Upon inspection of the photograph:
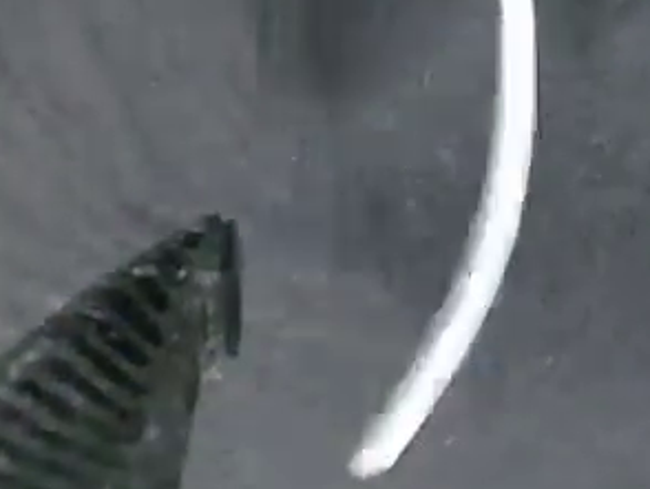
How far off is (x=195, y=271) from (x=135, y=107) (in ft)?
0.100

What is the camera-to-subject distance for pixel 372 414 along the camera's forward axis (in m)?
0.174

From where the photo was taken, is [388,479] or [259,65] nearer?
[259,65]

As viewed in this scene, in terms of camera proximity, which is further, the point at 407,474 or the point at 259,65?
the point at 407,474

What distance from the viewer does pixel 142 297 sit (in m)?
0.115

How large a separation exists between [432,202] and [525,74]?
24 mm

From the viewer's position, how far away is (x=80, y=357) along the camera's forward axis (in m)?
0.106

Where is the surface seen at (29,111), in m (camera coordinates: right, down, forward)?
(-0.041, -0.018, 0.138)

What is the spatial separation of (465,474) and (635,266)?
0.053 metres

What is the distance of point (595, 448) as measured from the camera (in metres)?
0.178

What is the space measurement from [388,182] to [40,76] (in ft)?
0.166

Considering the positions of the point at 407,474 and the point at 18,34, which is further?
the point at 407,474

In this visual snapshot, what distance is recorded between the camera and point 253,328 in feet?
0.531

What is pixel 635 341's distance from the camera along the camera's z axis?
0.161m

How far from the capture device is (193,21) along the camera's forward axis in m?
0.128

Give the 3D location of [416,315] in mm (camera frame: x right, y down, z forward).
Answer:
(14, 11, 159)

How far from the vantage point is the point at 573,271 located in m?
0.153

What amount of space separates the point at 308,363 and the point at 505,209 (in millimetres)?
43

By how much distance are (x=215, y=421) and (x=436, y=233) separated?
0.055 meters

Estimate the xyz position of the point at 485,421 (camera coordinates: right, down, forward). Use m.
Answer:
(0.027, 0.029, 0.174)

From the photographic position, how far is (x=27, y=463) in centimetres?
9.5
